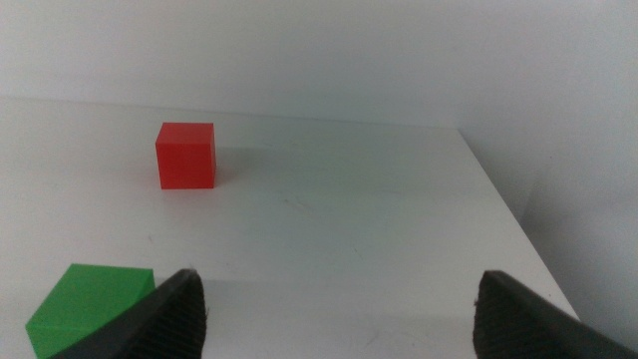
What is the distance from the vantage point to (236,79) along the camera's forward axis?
618mm

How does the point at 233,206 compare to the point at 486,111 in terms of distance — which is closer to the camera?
the point at 233,206

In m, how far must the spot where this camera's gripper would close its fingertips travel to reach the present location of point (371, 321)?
0.227

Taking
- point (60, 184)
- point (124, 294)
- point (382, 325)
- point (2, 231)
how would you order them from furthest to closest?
point (60, 184), point (2, 231), point (382, 325), point (124, 294)

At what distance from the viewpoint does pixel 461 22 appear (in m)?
0.577

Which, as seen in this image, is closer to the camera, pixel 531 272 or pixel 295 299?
pixel 295 299

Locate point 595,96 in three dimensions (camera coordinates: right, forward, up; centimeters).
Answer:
(34.2, 56.1, 10.2)

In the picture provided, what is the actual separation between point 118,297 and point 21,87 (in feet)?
1.656

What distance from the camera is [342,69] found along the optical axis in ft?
1.995

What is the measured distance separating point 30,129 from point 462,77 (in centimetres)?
53.7

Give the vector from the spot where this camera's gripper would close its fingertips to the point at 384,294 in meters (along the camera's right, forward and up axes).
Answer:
(0.045, 0.237, -0.060)

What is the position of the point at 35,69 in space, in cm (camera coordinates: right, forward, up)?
(-38.5, 61.4, 14.8)

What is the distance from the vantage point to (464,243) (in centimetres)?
42.4

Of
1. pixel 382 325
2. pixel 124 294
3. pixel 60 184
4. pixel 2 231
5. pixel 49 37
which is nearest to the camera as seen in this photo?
pixel 124 294

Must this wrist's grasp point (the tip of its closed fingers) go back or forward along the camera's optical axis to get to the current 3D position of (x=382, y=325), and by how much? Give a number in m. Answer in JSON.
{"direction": "forward", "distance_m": 0.211}

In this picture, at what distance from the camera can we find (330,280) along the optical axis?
364 mm

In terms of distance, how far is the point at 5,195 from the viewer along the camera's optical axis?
407 mm

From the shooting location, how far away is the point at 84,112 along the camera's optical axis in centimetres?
56.2

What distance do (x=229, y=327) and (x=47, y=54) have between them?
0.496 metres

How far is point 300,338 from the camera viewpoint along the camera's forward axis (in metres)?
0.312

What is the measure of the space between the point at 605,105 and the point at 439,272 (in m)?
0.336

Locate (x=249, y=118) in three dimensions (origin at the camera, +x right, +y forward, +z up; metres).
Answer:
(-0.094, 0.606, 0.081)

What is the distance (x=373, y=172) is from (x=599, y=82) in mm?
305

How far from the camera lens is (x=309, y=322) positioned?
325 millimetres

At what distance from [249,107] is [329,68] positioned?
0.126m

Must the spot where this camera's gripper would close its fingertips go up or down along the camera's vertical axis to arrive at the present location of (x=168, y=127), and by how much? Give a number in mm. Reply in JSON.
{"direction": "up", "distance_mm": 83}

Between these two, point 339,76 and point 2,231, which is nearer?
point 2,231
